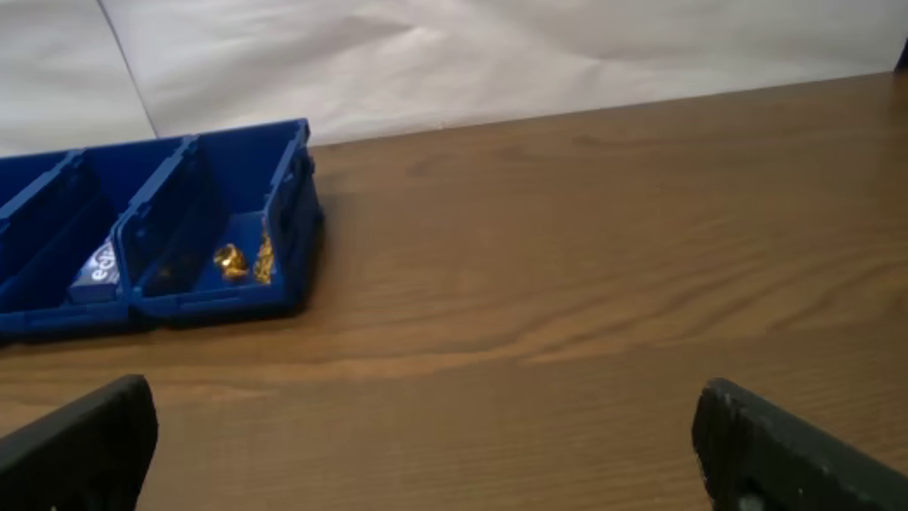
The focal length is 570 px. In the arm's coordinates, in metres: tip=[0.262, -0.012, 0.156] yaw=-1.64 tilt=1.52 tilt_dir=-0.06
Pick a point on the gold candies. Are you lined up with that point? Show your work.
Gold candies: pixel (239, 258)
Where the gripper would land if lowered straight down: below the picture
Gap right in the picture ≈ -0.172 m
Gap up in the picture ≈ 0.275 m
Picture right, in the arm's axes = (cos(yaw), sin(yaw)) = (cos(-1.64), sin(-1.64)) = (-0.069, -0.998)
Picture up, in the arm's axes = (-sin(yaw), cos(yaw)) = (0.998, -0.069)
Move = gap right × picture right + gap up × picture up = -0.172 × (-0.069, -0.998) + 0.275 × (0.998, -0.069) = (0.286, 0.153) m
Goal = tip + move = (0.262, -0.012) + (0.286, 0.153) = (0.548, 0.141) m
Length of the move = √(0.286² + 0.153²) = 0.324 m
Lined up (within 0.02 m)? 0.324 ≥ 0.02, so no
